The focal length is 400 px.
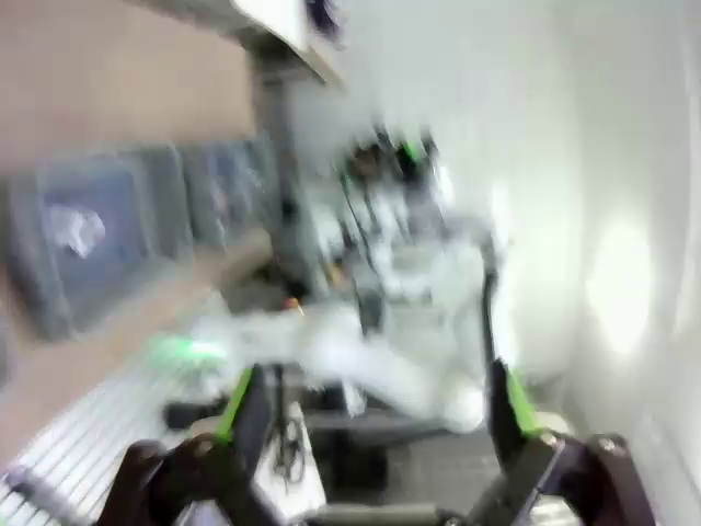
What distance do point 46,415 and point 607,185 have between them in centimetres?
325.5

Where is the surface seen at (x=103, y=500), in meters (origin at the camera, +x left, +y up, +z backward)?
(0.475, -0.436, -0.549)

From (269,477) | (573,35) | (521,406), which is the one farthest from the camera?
(573,35)

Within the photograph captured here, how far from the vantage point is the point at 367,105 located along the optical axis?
3.411 m

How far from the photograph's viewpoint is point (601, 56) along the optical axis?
7.303 feet

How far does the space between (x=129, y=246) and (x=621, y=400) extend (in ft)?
10.101

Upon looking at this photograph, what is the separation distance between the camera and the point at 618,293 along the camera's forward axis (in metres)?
2.423

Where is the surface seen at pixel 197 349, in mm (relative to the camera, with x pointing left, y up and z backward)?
(385, -195, -909)

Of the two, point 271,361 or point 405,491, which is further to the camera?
point 405,491

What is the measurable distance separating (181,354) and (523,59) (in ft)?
11.667

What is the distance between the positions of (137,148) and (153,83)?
0.158 m

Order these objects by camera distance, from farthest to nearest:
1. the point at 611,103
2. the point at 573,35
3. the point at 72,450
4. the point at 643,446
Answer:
the point at 573,35
the point at 611,103
the point at 643,446
the point at 72,450

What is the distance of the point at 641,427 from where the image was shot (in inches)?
78.15

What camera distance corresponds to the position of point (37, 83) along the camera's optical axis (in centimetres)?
35.2

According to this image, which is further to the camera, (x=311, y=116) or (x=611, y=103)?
(x=311, y=116)

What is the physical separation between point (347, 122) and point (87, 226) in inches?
130.67

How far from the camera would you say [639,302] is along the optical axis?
2.130 metres

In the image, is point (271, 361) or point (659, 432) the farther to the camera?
point (659, 432)

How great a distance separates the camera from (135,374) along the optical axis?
2.355ft

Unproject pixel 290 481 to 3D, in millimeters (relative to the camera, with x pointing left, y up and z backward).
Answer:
(201, -668, -1118)

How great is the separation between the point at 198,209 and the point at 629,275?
2688 mm

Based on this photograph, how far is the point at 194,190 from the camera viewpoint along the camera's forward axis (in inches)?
25.89

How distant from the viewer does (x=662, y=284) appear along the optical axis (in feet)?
5.996
